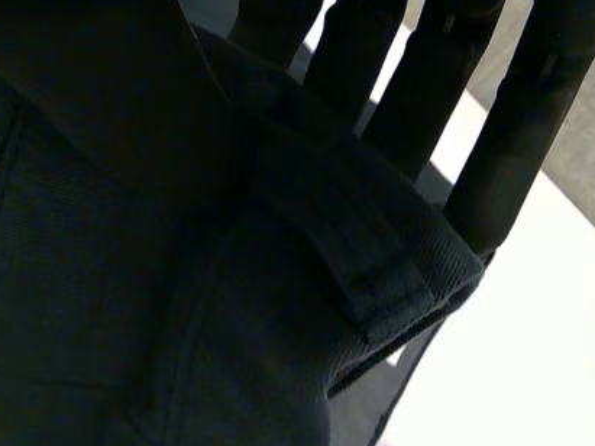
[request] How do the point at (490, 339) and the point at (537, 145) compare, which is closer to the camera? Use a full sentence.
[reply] Looking at the point at (490, 339) and the point at (537, 145), what sits nearer the lens is the point at (537, 145).
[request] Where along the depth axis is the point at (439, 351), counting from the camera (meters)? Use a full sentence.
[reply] Looking through the camera, the point at (439, 351) is about 0.289 m away.
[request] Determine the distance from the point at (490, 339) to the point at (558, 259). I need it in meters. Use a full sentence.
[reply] The actual distance between the point at (490, 339) and the point at (558, 259) is close to 0.193 m.
